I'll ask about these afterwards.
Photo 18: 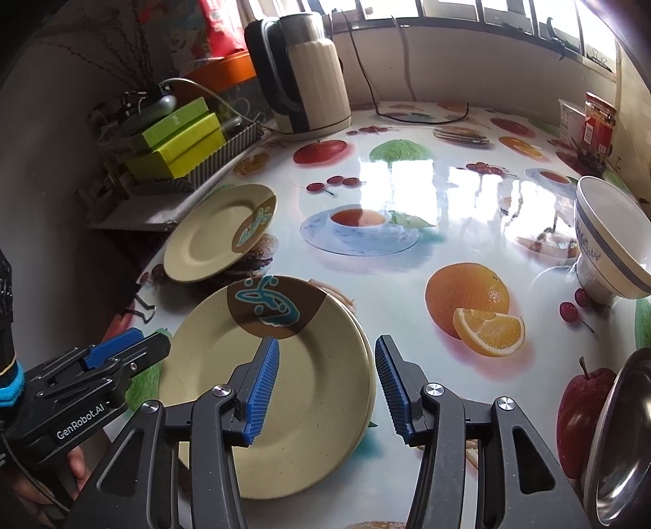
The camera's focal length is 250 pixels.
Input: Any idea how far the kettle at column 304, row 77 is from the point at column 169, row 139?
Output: 28.0 centimetres.
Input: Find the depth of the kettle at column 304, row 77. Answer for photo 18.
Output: 30.3 centimetres.
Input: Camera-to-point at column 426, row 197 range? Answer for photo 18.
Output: 22.7 centimetres.
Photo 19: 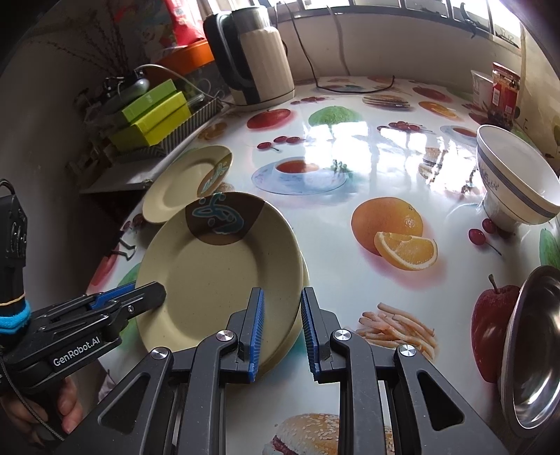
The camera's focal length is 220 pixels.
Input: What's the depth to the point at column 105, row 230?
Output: 78.8 centimetres.
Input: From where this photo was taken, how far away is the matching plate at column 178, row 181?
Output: 28.5 centimetres.
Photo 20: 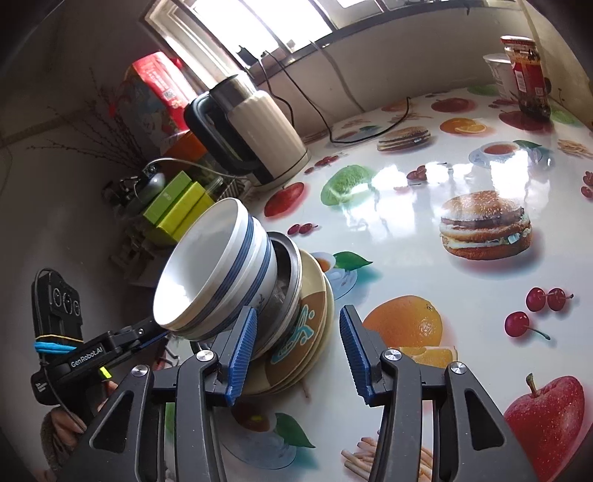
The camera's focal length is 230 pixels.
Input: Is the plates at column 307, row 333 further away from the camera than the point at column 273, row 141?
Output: No.
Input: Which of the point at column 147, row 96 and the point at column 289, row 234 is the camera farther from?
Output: The point at column 147, row 96.
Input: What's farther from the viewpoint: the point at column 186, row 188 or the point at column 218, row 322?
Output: The point at column 186, row 188.
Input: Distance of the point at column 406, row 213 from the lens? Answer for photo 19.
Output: 16.7 centimetres.
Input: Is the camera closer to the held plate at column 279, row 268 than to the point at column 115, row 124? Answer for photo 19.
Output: Yes.
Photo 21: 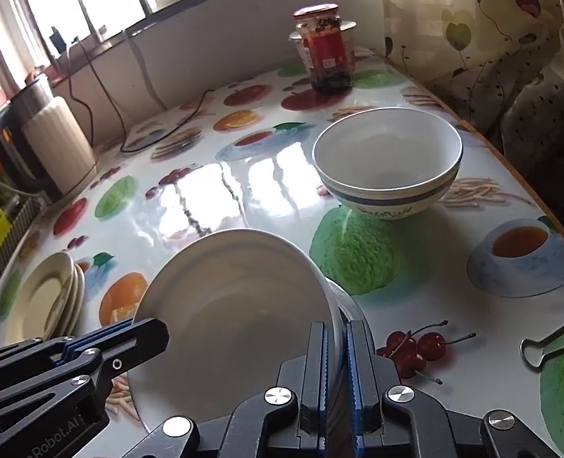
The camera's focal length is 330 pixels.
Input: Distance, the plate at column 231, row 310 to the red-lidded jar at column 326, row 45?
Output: 39.6 centimetres.
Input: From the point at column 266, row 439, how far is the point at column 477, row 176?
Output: 27.3 centimetres.
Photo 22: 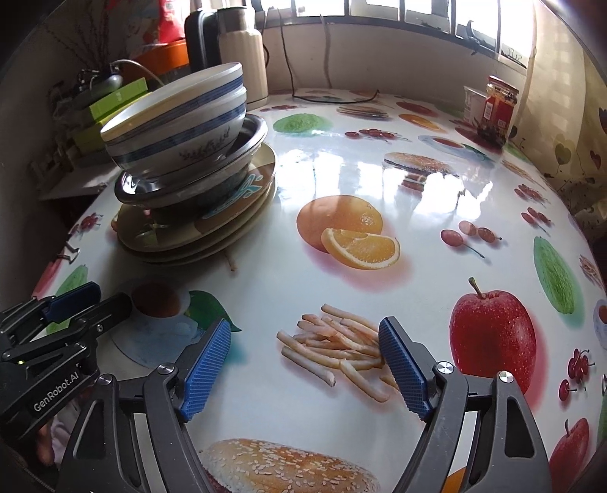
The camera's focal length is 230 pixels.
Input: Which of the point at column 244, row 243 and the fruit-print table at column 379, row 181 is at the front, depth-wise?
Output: The point at column 244, row 243.
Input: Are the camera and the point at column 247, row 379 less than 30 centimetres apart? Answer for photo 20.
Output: Yes.
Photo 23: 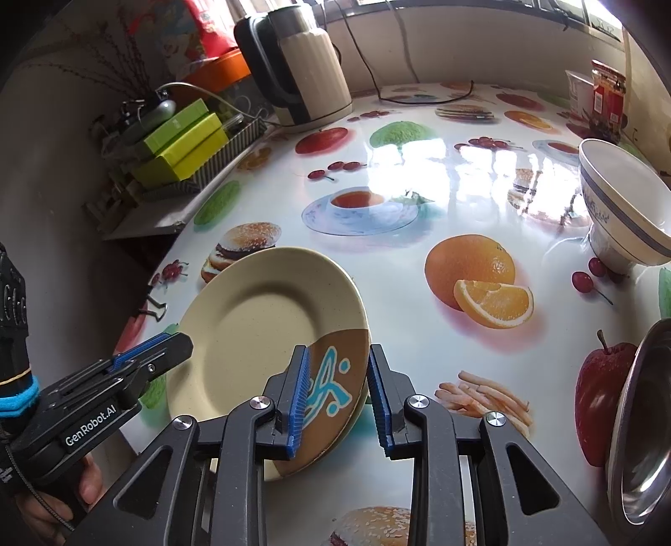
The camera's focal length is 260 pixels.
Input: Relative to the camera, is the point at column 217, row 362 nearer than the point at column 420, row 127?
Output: Yes.
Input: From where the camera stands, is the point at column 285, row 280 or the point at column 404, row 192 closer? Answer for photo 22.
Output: The point at column 285, row 280.
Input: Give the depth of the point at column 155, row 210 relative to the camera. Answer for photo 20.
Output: 45.9 centimetres.
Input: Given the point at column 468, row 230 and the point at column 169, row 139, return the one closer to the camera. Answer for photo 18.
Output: The point at column 468, row 230.
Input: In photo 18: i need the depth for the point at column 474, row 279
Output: 16.2 centimetres.
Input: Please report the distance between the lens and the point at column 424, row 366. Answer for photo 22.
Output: 7.2 centimetres.
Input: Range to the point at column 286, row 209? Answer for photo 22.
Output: 18.4 centimetres.
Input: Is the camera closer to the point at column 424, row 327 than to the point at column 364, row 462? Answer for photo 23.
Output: No.
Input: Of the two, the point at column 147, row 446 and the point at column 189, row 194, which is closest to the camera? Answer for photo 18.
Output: The point at column 147, row 446.
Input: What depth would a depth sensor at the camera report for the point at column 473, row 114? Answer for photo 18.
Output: 36.7 centimetres.
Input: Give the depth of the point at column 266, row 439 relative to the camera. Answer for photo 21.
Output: 6.4 centimetres.
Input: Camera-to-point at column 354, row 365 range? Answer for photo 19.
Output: 6.0 centimetres.
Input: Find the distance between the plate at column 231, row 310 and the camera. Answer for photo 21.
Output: 16.1 centimetres.
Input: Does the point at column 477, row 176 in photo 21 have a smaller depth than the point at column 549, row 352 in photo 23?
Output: No.
